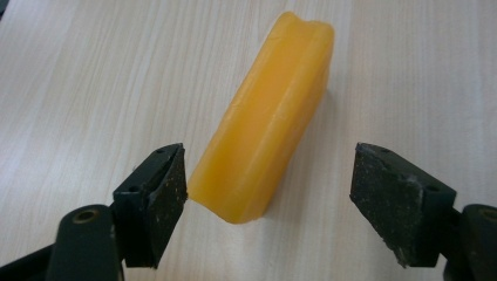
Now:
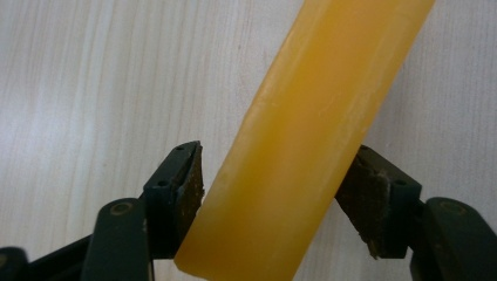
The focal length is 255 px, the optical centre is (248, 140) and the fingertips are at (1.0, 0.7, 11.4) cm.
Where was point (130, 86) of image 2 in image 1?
[158, 113]
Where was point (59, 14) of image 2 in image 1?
[112, 65]
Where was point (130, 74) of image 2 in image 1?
[159, 104]
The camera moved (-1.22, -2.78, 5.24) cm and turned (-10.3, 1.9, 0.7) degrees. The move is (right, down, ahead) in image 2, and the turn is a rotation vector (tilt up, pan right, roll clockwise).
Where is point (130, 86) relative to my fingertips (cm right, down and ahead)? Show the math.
In image 1: (158, 113)
Lens distortion: small
Without the rotation = (158, 113) rotated by (10.3, -1.9, -0.7) degrees = (144, 66)
Parallax in y = 66 − 86 = -20 px
Pixels from centre = 66 − 140 = -74 px
Depth = (focal length × move down − pixels from centre × move ahead) ÷ parallax = (255 × (-2.78) − (-74) × 5.24) ÷ (-20) = (-708.9 − (-387.76)) ÷ (-20) = -321.14 ÷ (-20) = 16.1 cm
Right of the camera = (x − centre x) × depth ÷ focal length = (130 − 248) × 16.1 ÷ 255 = -7.5 cm
Down from the camera = (y − centre y) × depth ÷ focal length = (86 − 140) × 16.1 ÷ 255 = -3.4 cm
From the fingertips = (right, down, depth) − fingertips = (-7.5, -3.4, 16.1) − (1.0, 0.7, 11.4) = (-8.5, -4.1, 4.7) cm
Would the fingertips close on that exact spot? no
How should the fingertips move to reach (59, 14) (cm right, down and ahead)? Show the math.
In image 1: (112, 65)
Lens distortion: small
Without the rotation = (112, 65) rotated by (10.3, -1.9, -0.7) degrees = (89, 12)
Parallax in x = 89 − 59 = 30 px
Pixels from centre = 89 − 248 = -159 px
Depth = (focal length × move right − pixels from centre × move ahead) ÷ parallax = (255 × (-1.22) − (-159) × 5.24) ÷ 30 = (-311.1 − (-833.16)) ÷ 30 = 522.06 ÷ 30 = 17.4 cm
Right of the camera ≈ -13.1 cm
Down from the camera ≈ -8.7 cm
From the fingertips = (right, down, depth) − fingertips = (-13.1, -8.7, 17.4) − (1.0, 0.7, 11.4) = (-14.1, -9.4, 6.0) cm
Would the fingertips close on that exact spot? no
